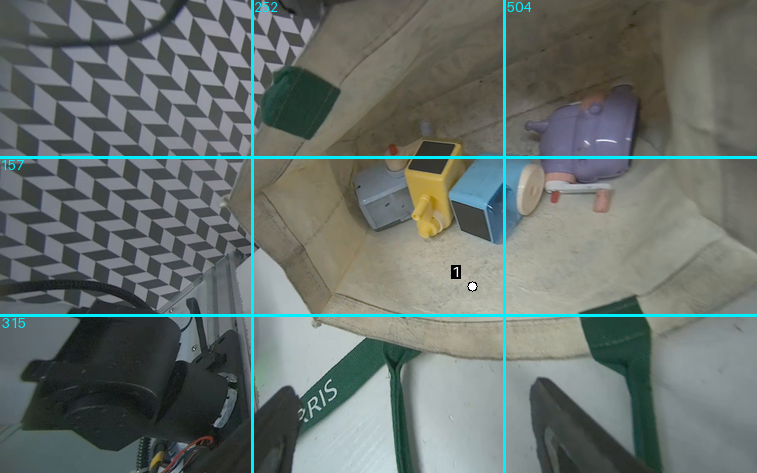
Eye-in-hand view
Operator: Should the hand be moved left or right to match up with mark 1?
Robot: Right, judging by the image.
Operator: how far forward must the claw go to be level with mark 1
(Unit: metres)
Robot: 0.138 metres more.
